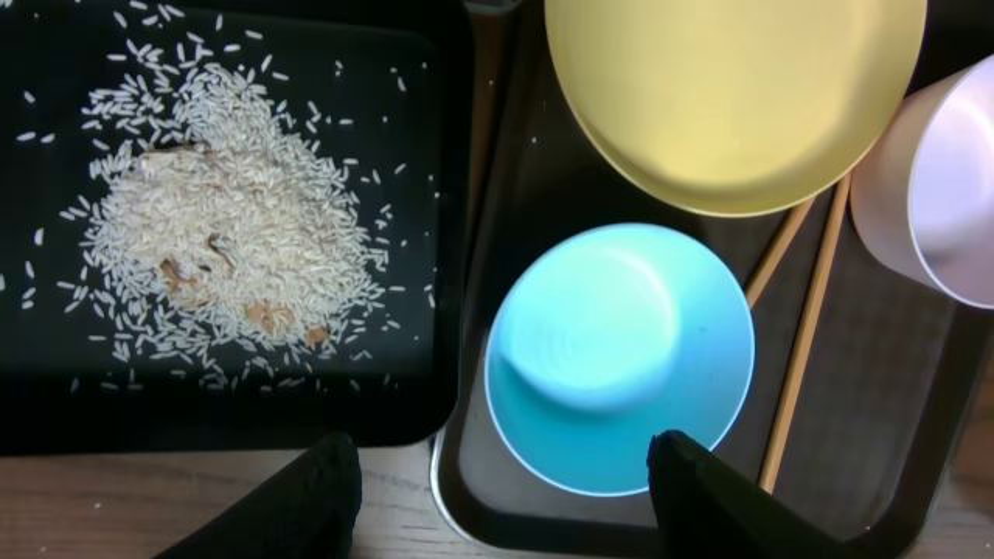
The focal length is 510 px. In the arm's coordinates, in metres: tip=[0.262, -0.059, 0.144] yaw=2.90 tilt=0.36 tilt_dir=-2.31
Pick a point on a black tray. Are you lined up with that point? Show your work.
Black tray: at (384, 396)
Going straight down, the gripper lands at: (444, 309)
Error right in the picture ≈ -0.029 m
Error up in the picture ≈ -0.043 m
Picture right, in the arm's axes = (cos(yaw), sin(yaw)) = (cos(2.90), sin(2.90)) = (-0.971, 0.239)
Picture up, in the arm's axes = (-sin(yaw), cos(yaw)) = (-0.239, -0.971)
Move = error right × picture right + error up × picture up = -0.029 × (-0.971, 0.239) + (-0.043) × (-0.239, -0.971) = (0.038, 0.035) m
Target = tip + move = (0.262, -0.059) + (0.038, 0.035) = (0.300, -0.024) m
Length of the move = √(0.038² + 0.035²) = 0.052 m
Lined up (within 0.02 m)? 0.052 ≥ 0.02, so no
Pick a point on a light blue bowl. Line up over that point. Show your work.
Light blue bowl: at (623, 340)
Going straight down, the gripper lands at: (444, 309)
Error right in the picture ≈ 0.092 m
Error up in the picture ≈ -0.019 m
Picture right, in the arm's axes = (cos(yaw), sin(yaw)) = (cos(2.90), sin(2.90)) = (-0.971, 0.239)
Picture up, in the arm's axes = (-sin(yaw), cos(yaw)) = (-0.239, -0.971)
Move = error right × picture right + error up × picture up = 0.092 × (-0.971, 0.239) + (-0.019) × (-0.239, -0.971) = (-0.085, 0.040) m
Target = tip + move = (0.262, -0.059) + (-0.085, 0.040) = (0.177, -0.019) m
Length of the move = √((-0.085)² + 0.040²) = 0.094 m
Already lined up (within 0.02 m)? 0.094 ≥ 0.02, so no
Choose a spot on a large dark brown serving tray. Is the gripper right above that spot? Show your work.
Large dark brown serving tray: at (898, 354)
Going straight down, the gripper lands at: (444, 309)
Error right in the picture ≈ 0.263 m
Error up in the picture ≈ -0.034 m
Picture right, in the arm's axes = (cos(yaw), sin(yaw)) = (cos(2.90), sin(2.90)) = (-0.971, 0.239)
Picture up, in the arm's axes = (-sin(yaw), cos(yaw)) = (-0.239, -0.971)
Move = error right × picture right + error up × picture up = 0.263 × (-0.971, 0.239) + (-0.034) × (-0.239, -0.971) = (-0.247, 0.096) m
Target = tip + move = (0.262, -0.059) + (-0.247, 0.096) = (0.015, 0.037) m
Length of the move = √((-0.247)² + 0.096²) = 0.265 m
Lined up (within 0.02 m)? 0.265 ≥ 0.02, so no
